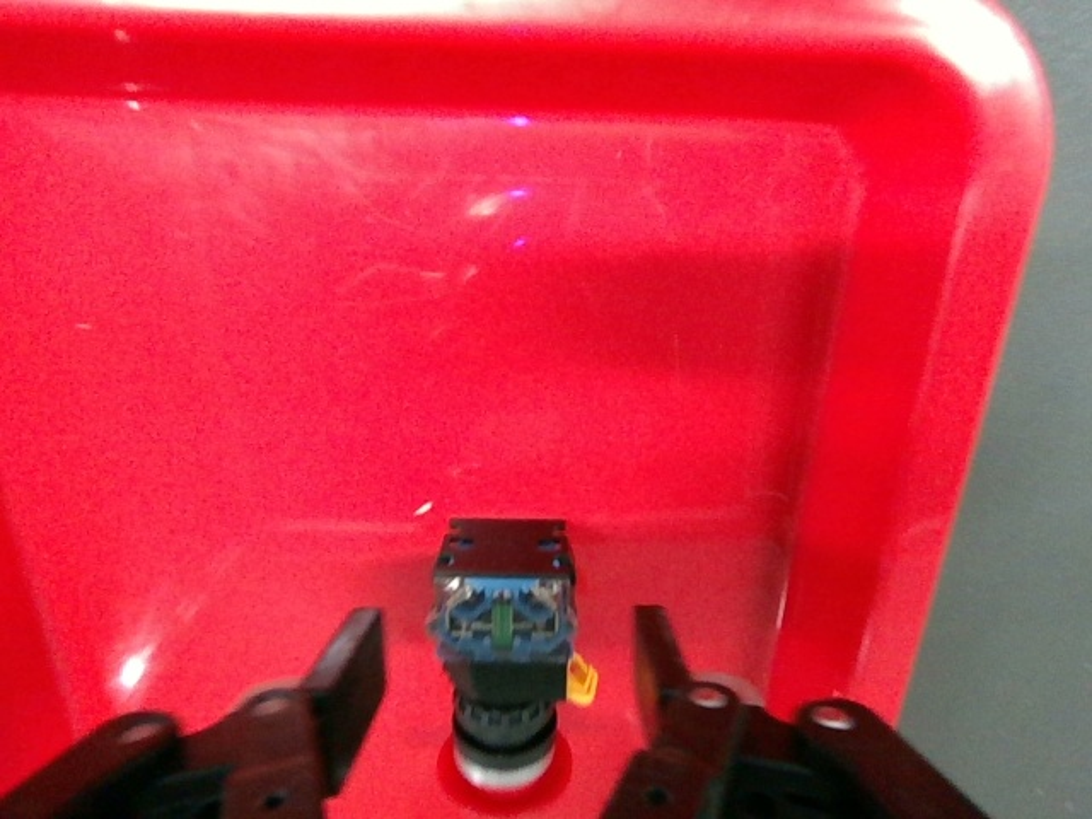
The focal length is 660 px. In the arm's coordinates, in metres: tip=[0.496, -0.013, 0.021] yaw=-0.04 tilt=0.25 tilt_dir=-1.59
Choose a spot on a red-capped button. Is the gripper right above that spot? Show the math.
Red-capped button: pixel (504, 635)
Going straight down, the gripper lands at: (509, 666)
Gap right in the image ≈ -0.001 m
Gap up in the image ≈ 0.010 m
Image right, in the arm's axes = (cos(yaw), sin(yaw)) = (cos(-0.04), sin(-0.04)) = (0.999, -0.040)
Image up, in the arm's axes = (-sin(yaw), cos(yaw)) = (0.040, 0.999)
Move = gap right · image right + gap up · image up = -0.001 · (0.999, -0.040) + 0.010 · (0.040, 0.999) = (-0.001, 0.010) m
Goal = tip + move = (0.496, -0.013) + (-0.001, 0.010) = (0.495, -0.003) m
Length of the move = √((-0.001)² + 0.010²) = 0.010 m
Lined up (within 0.02 m)? 0.010 < 0.02, so yes
